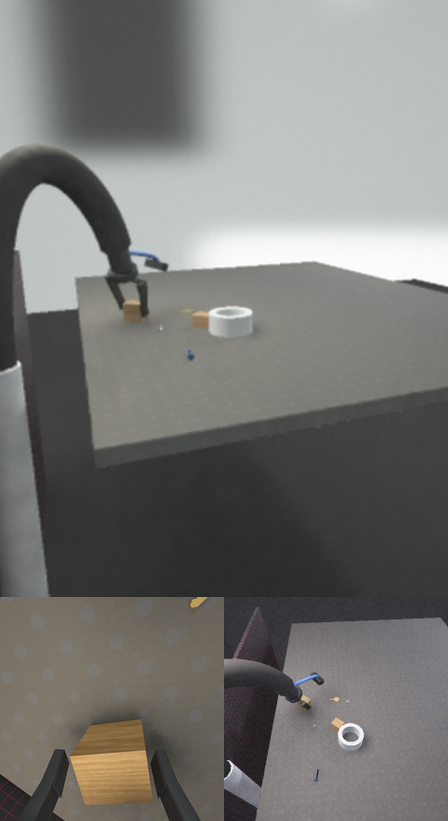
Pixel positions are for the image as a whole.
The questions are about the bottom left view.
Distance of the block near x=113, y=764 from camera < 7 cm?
no
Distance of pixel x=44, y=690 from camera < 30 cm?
yes
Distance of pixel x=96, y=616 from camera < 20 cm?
yes
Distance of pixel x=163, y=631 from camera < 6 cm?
no
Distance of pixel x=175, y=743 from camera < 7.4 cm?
no
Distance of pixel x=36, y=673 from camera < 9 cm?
no
